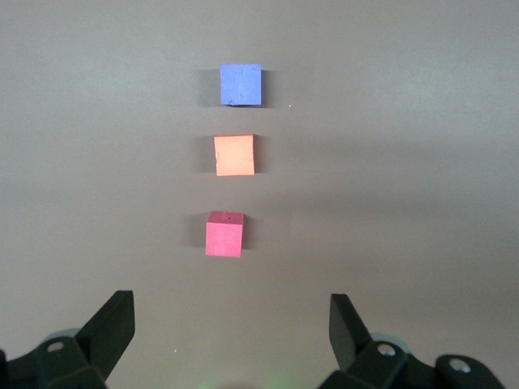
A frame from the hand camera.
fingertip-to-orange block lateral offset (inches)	left by 0.9
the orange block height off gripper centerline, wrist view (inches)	up by 3.6
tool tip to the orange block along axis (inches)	14.4
